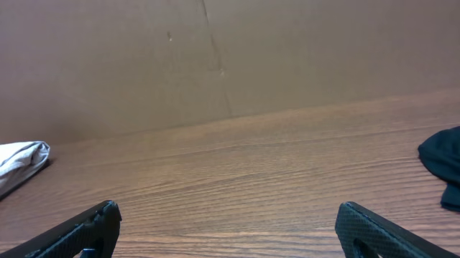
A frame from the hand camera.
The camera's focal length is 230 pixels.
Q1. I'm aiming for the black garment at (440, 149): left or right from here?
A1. Hmm, right.

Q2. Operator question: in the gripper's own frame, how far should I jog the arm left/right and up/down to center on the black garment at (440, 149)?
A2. You'd move 31.5 centimeters right and 10.1 centimeters down.

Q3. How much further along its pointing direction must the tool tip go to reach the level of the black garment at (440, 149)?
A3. 23.0 centimeters from the fingertips.

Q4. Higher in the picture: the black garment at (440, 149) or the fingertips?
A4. The black garment at (440, 149) is higher in the picture.

